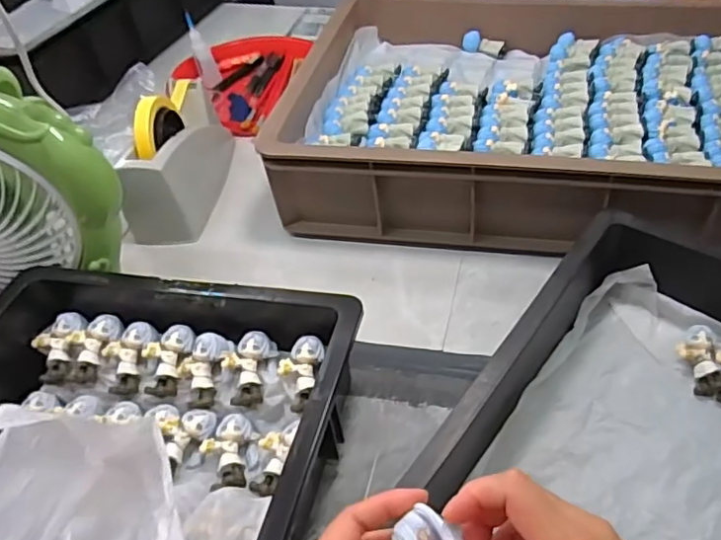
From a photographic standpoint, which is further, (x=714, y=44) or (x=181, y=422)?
(x=714, y=44)

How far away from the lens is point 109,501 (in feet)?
1.322

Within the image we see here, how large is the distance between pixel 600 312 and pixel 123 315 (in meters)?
0.425

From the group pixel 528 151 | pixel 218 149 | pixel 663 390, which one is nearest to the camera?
pixel 663 390

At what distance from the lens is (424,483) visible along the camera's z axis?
35.3 cm

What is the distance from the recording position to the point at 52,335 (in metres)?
0.533

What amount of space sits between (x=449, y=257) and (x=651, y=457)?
286mm

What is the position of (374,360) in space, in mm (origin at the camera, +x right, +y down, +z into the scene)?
(15, 83, 536)

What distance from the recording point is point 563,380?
477 mm

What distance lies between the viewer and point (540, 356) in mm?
466

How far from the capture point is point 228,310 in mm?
533

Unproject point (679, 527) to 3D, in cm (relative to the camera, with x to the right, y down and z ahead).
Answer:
(22.5, 18.2, 38.3)

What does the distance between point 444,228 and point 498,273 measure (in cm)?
7.3

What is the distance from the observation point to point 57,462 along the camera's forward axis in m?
0.408

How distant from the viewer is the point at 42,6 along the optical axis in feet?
3.871

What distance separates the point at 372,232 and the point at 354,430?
0.228 m

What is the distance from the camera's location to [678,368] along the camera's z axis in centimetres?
47.3

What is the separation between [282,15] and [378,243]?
618 millimetres

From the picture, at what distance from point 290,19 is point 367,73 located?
39.2 cm

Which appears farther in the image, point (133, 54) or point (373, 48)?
point (133, 54)

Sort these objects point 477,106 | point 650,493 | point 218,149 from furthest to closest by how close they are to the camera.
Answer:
1. point 218,149
2. point 477,106
3. point 650,493

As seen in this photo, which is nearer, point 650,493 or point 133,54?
point 650,493

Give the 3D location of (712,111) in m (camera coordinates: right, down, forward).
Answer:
(0.393, -0.178, 0.612)
